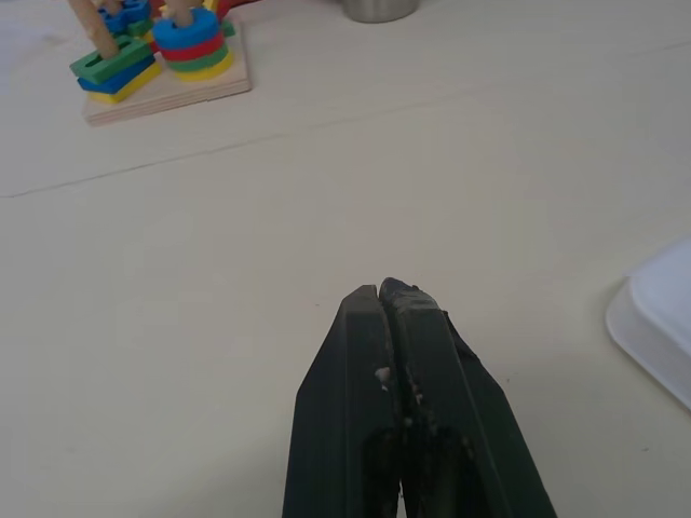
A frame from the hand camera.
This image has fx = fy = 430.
camera to the spot at [274, 84] distance pls
Report lengths in centimetres. ~34.4cm
Between the spot at [136, 96] and the spot at [394, 380], how far is it? Report lengths in centimetres. ~35.6cm
depth of the spot at [154, 103]
Report lengths in centimetres. ~33.3cm
nearer the camera? the spot at [424, 323] or the spot at [136, 96] the spot at [424, 323]
Range to the spot at [640, 397]? Report lengths in centimetres. ~15.3cm
Camera distance of the spot at [137, 59]? Report lengths in centimetres. ~33.4cm
